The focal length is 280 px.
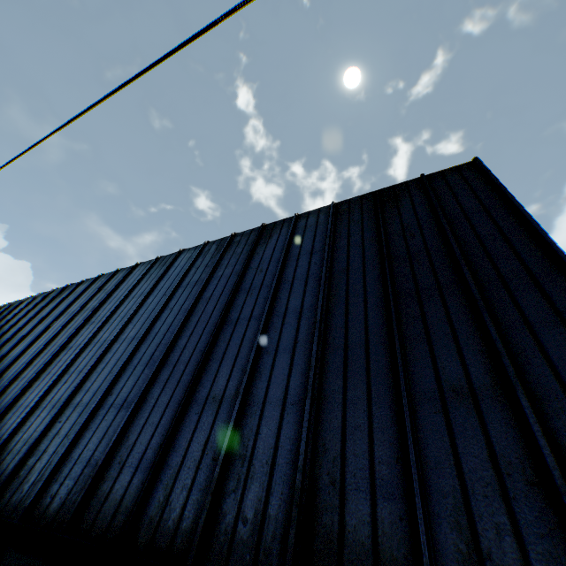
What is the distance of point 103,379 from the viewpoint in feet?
26.1

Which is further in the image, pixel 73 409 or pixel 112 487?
pixel 73 409

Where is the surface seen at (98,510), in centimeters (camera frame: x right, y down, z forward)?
(-328, 405, 504)

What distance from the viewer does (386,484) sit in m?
3.64

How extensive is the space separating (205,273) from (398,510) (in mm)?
8619

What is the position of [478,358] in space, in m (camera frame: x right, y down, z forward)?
(2.97, 1.15, 4.29)

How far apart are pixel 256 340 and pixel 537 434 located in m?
4.74

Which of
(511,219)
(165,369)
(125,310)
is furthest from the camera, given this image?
(125,310)

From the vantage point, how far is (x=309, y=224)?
977 centimetres

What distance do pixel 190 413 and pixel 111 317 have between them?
693 centimetres

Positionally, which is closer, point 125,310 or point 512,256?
point 512,256

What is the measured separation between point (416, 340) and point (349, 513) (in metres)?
2.79

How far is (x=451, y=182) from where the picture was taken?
809 cm

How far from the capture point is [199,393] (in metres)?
6.10

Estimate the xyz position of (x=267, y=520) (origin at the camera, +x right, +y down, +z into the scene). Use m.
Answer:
(-0.21, 3.25, 3.88)

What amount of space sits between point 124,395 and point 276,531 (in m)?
5.15

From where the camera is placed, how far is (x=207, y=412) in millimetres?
5645

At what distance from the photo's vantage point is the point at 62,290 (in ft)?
52.7

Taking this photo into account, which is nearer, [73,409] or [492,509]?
[492,509]

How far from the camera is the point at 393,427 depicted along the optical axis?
4078 mm

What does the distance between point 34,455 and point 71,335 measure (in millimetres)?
5010

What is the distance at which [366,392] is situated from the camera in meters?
4.62

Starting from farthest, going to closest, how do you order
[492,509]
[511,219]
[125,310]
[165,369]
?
[125,310] → [165,369] → [511,219] → [492,509]
